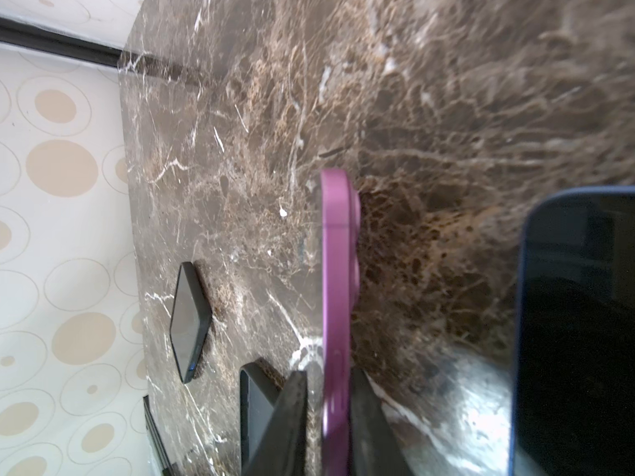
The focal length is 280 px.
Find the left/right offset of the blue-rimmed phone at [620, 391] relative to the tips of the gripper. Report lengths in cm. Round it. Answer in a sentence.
The lateral move that lines the hand up with the blue-rimmed phone at [620, 391] is 7 centimetres right.
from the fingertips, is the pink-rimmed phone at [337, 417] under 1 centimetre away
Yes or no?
No
